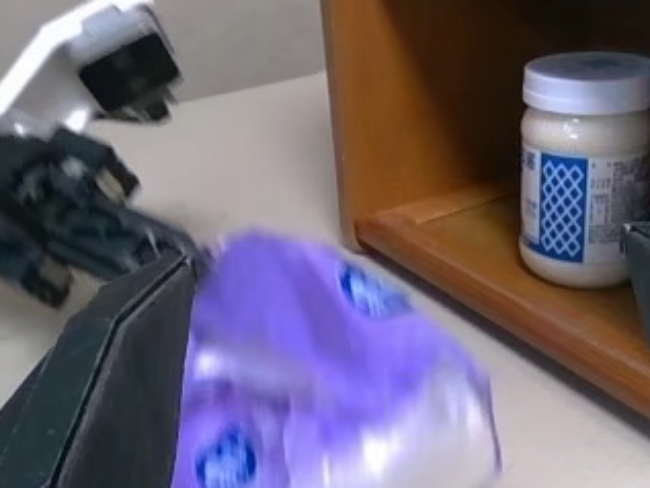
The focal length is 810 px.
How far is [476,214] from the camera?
0.43 metres

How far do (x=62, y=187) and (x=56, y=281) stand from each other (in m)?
0.04

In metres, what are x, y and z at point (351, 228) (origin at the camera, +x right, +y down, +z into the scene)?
(0.014, -0.008, 0.423)

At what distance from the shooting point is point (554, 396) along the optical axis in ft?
1.02

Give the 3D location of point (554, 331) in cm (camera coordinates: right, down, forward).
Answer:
(8.6, 3.3, 30.5)

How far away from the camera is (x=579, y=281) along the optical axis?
330 mm

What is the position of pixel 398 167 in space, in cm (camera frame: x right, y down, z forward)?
(3.9, -4.1, 42.3)

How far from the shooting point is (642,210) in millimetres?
318

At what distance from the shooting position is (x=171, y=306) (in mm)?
102

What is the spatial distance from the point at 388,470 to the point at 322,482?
1.6cm

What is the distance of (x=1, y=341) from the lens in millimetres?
356

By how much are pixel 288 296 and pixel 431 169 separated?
8.78 inches

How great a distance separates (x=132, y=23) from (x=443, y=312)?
0.19 m

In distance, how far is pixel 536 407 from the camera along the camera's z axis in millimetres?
306

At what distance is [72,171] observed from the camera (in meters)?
0.31

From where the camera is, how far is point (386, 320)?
0.23 meters
